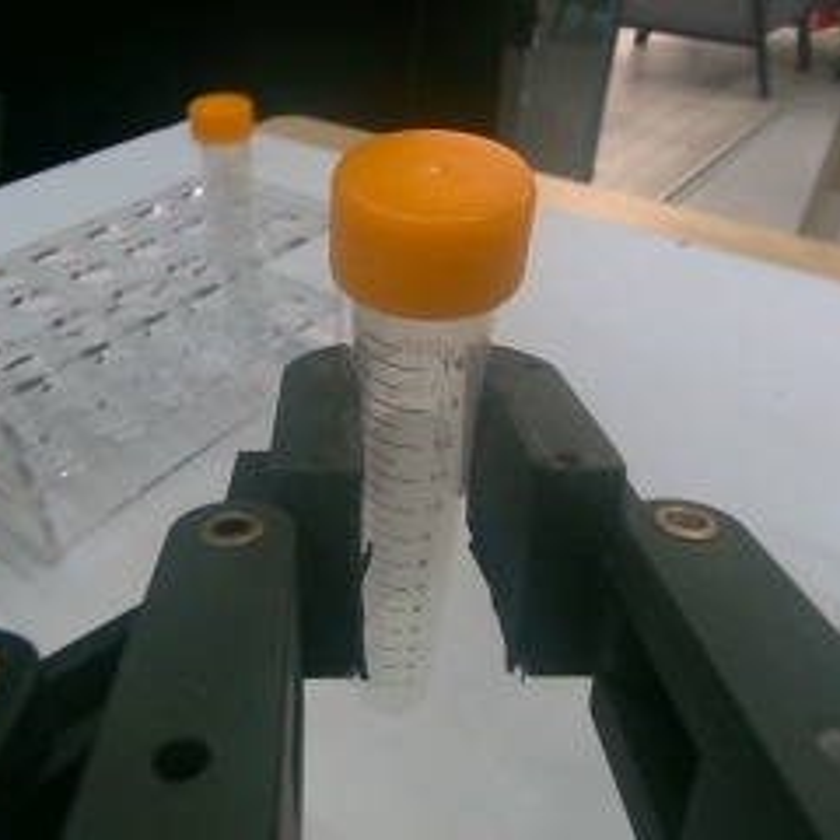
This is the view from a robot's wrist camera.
> Stitching this image onto the left end of a panorama, would the centrifuge tube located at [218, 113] sit nearer the stitch line than the far edge?
a) yes
b) no
b
> If you covered the half of the photo that doesn't show the centrifuge tube, which half would stay visible, right or left?
a) right
b) left
b
> Dragging both straight at the camera, does the centrifuge tube reach it after the orange cap located at [428, 187]?
a) yes
b) no
a
> Considering only the orange cap located at [428, 187] and the centrifuge tube, is the centrifuge tube in the foreground or the background?
a) the foreground
b) the background
b
